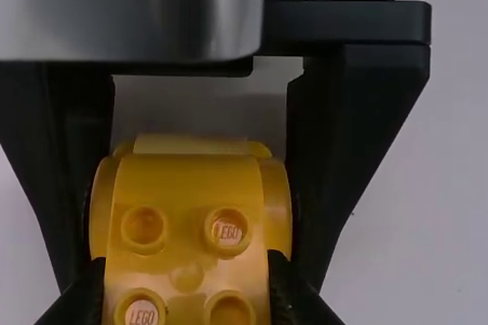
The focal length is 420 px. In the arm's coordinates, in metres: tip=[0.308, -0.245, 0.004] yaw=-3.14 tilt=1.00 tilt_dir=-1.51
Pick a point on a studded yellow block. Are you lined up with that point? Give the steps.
Studded yellow block: pixel (186, 268)
Where the gripper would land if lowered straight down: (186, 279)
Offset right in the picture ≈ 0.002 m
Offset up in the picture ≈ -0.001 m
Picture right, in the arm's axes = (cos(yaw), sin(yaw)) = (cos(-3.14), sin(-3.14)) = (-1.000, -0.002)
Picture up, in the arm's axes = (-sin(yaw), cos(yaw)) = (0.002, -1.000)
Move = offset right × picture right + offset up × picture up = 0.002 × (-1.000, -0.002) + (-0.001) × (0.002, -1.000) = (-0.002, 0.001) m
Goal = tip + move = (0.308, -0.245) + (-0.002, 0.001) = (0.306, -0.244) m
Distance to move = √((-0.002)² + 0.001²) = 0.002 m
Lined up (within 0.02 m)? 0.002 < 0.02, so yes
